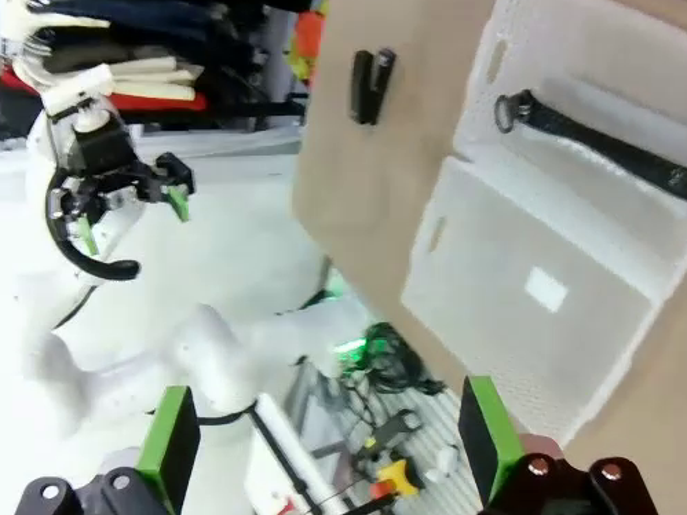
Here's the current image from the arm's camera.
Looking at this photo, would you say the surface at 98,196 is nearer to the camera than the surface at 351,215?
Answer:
yes
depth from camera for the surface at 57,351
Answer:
74.4 cm
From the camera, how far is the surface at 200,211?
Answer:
201.2 cm
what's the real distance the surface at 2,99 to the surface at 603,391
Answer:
199.1 cm
